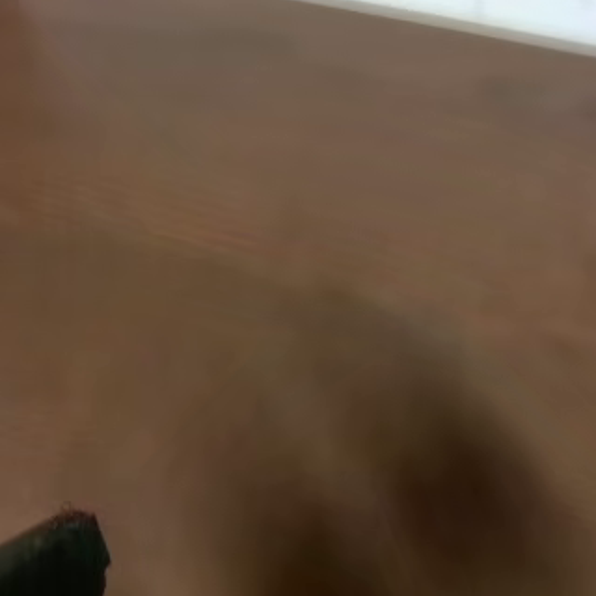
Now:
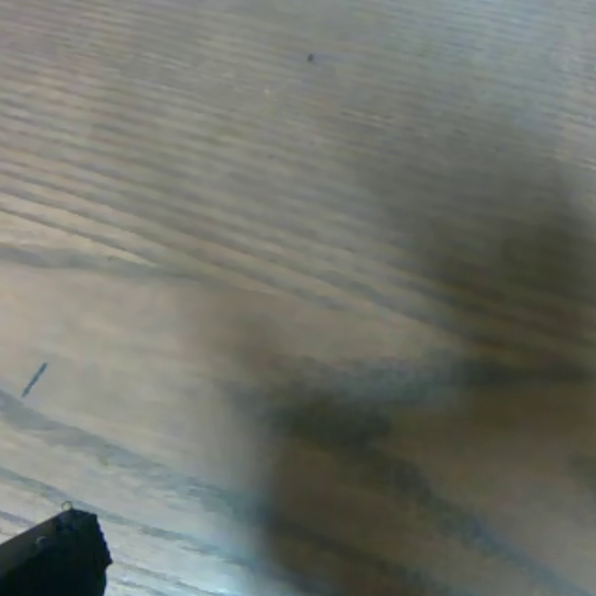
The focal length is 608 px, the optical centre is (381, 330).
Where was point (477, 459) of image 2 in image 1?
out of view
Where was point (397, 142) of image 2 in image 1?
[330, 477]
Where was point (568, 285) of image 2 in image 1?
out of view
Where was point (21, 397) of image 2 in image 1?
out of view
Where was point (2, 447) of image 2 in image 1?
out of view
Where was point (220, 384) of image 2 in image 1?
out of view
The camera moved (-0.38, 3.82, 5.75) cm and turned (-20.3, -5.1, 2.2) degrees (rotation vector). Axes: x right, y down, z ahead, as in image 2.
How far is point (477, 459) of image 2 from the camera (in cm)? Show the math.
In image 1: out of view, so can't triangulate
Depth ≈ 19.6 cm
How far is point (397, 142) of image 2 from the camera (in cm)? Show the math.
In image 1: (330, 477)
Lens distortion: small
With the camera's turn undone = (330, 477) rotated by (20.3, 5.1, -2.2) degrees = (387, 259)
Disparity in y = 259 - 142 = 117 px
Pixels from centre = 259 - 330 = -71 px
Depth = (focal length · move down - pixels from centre · move ahead) / disparity = (608 · 3.82 - (-71) · 5.75) / 117 = (2322.56 - (-408.25)) / 117 = 2730.81 / 117 = 23.3 cm
